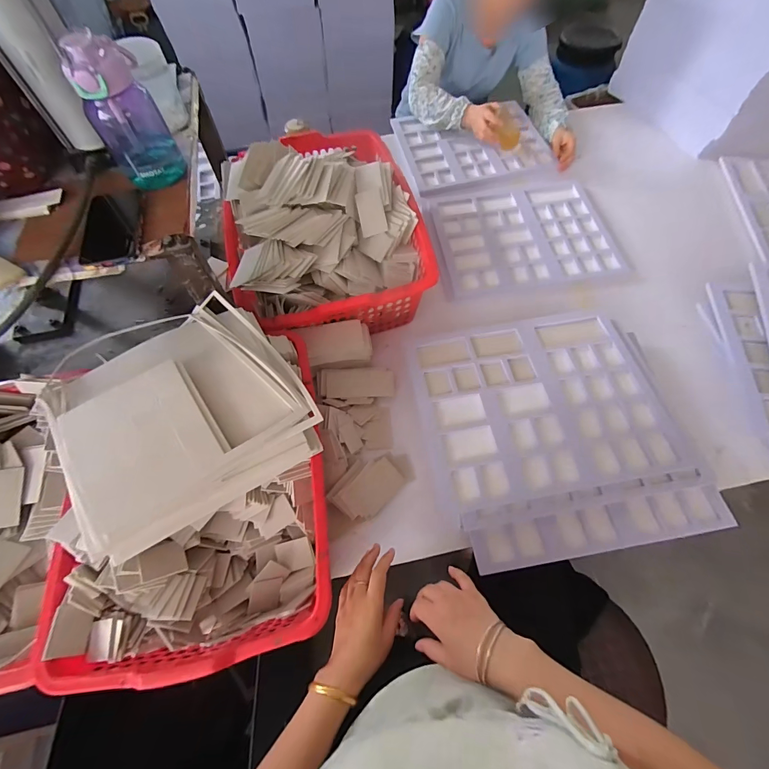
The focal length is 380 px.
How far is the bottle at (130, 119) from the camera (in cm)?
51.9
